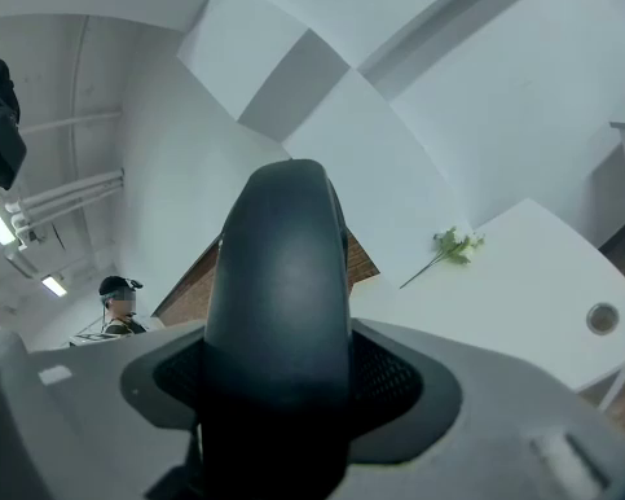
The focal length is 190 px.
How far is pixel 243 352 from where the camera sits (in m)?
0.08

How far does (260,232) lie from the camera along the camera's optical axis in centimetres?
9.4

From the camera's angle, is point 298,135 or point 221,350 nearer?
point 221,350

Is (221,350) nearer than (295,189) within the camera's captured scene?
Yes

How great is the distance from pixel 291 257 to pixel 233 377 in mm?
62

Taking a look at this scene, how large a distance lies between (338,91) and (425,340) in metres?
0.33

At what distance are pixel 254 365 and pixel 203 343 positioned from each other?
2.7 cm

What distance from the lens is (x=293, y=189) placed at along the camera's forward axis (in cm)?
10.0

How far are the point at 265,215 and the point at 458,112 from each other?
313 millimetres

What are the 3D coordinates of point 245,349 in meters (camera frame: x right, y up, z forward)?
(-0.029, -0.044, 0.080)

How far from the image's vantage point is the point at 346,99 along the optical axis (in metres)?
0.25

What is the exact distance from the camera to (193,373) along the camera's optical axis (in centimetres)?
7.5

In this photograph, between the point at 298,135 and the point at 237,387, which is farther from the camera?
the point at 298,135

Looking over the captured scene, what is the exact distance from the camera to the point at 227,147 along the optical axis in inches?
15.20

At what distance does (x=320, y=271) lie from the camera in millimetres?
91

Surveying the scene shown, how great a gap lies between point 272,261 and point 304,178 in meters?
0.05

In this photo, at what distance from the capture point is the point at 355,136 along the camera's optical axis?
0.921 feet

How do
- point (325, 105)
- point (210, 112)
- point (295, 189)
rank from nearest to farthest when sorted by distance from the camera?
point (295, 189), point (325, 105), point (210, 112)

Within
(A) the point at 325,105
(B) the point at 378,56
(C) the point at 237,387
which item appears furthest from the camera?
(A) the point at 325,105

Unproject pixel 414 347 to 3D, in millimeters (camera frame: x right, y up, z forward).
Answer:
(43, -41, 75)

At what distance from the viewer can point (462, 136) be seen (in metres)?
0.22

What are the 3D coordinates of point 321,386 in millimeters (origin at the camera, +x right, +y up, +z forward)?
(5, -59, 77)

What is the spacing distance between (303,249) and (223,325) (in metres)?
0.05
